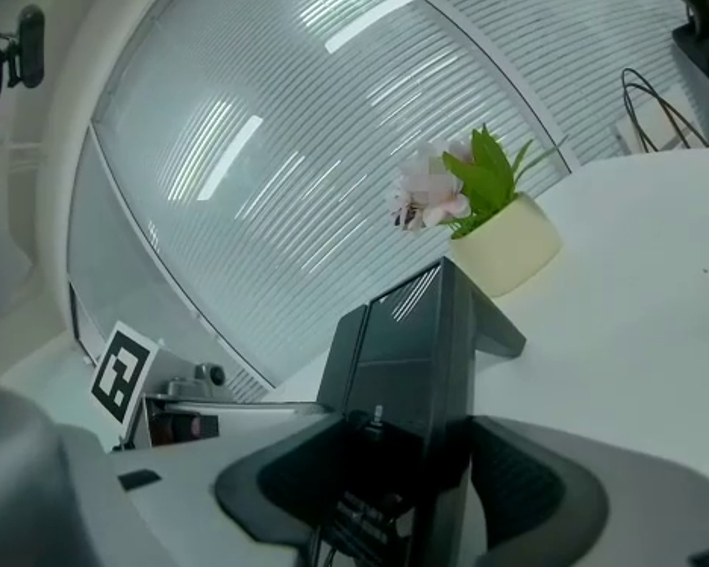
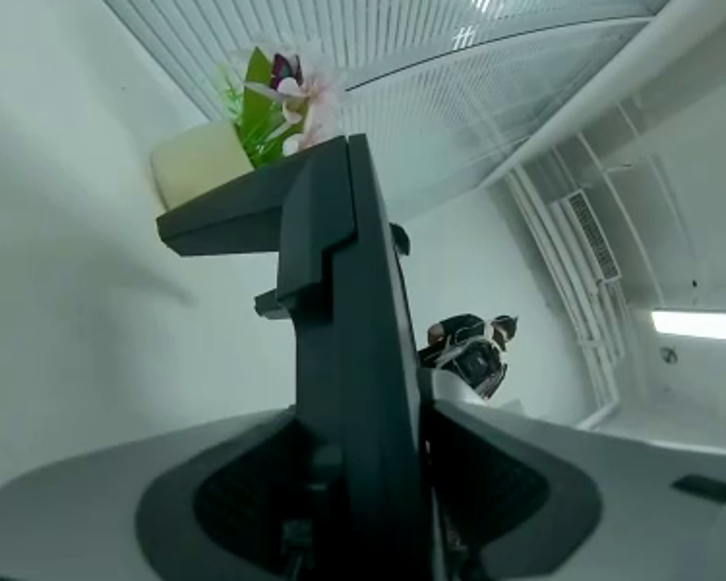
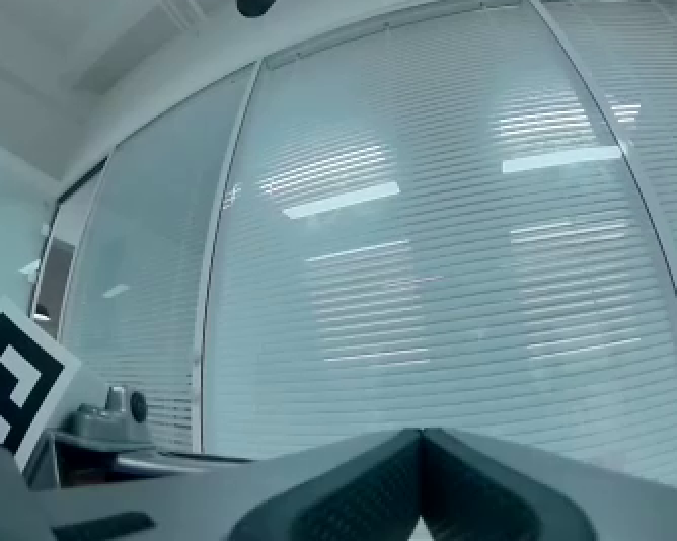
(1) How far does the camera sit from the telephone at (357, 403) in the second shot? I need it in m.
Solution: It's 0.088 meters away.
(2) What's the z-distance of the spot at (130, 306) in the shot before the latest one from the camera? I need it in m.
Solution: Somewhere near 0.128 meters.
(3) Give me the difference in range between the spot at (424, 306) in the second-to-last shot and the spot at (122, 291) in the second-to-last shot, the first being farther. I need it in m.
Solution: Looks like 2.590 meters.
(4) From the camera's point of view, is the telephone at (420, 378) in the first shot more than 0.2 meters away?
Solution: No.
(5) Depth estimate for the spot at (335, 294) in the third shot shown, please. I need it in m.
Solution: The spot at (335, 294) in the third shot shown sits about 0.656 meters away.
